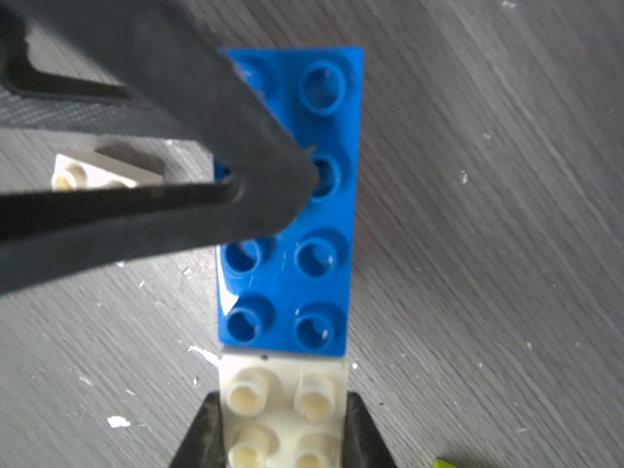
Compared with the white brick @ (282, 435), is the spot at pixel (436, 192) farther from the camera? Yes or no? Yes
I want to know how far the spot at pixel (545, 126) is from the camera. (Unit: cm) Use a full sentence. The camera sees the spot at pixel (545, 126) at a depth of 11.6 cm.
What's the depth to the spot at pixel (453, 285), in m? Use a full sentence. Along the camera's viewing axis, the spot at pixel (453, 285) is 0.133 m out.
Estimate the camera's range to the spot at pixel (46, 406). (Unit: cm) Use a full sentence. The spot at pixel (46, 406) appears at a camera distance of 16.5 cm.
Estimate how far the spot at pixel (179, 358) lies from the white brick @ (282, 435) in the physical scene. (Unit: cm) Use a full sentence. The estimated distance from the spot at pixel (179, 358) to the white brick @ (282, 435) is 8.6 cm.
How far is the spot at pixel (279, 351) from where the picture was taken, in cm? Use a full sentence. The spot at pixel (279, 351) sits 8.1 cm from the camera.
